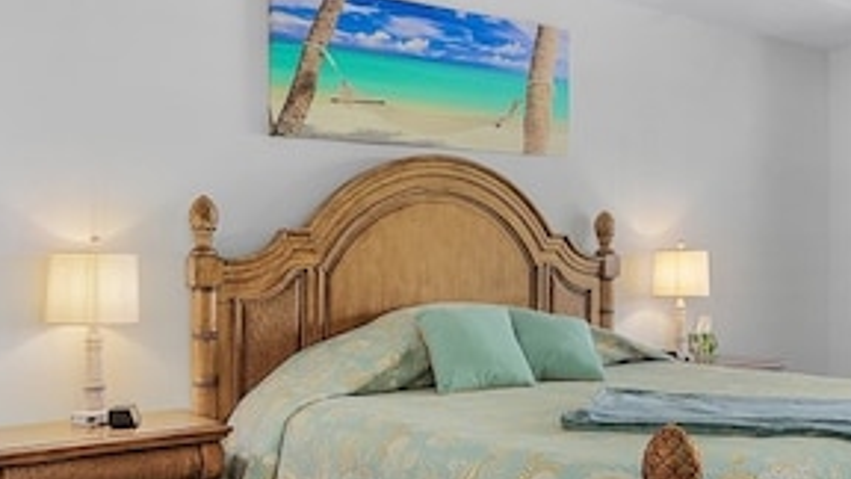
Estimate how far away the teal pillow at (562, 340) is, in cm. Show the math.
Edges: (509, 311), (603, 379)
Real span: about 46.1 cm
Span in pixels = sqrt((603 - 509)^2 + (379 - 311)^2) = 116 px
Focal length: about 970 px
Depth = focal length * real span / span in pixels = 970 * 46.1 / 116 = 385.5 cm
